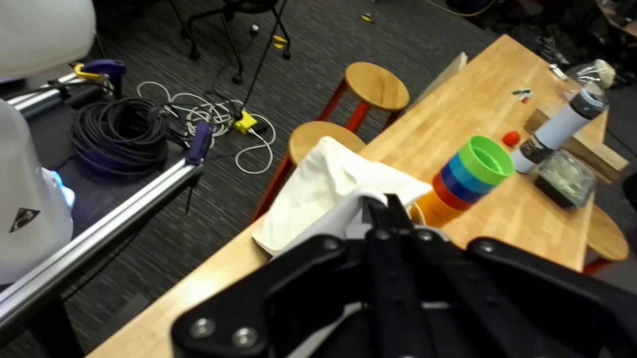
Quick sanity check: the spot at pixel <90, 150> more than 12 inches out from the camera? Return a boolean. True
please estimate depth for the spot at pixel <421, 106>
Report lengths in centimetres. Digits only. 114.9
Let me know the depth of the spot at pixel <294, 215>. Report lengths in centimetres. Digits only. 57.4
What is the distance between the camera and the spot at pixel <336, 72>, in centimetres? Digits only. 290.8
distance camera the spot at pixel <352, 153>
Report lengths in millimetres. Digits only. 564
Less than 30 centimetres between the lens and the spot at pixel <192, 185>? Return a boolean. False
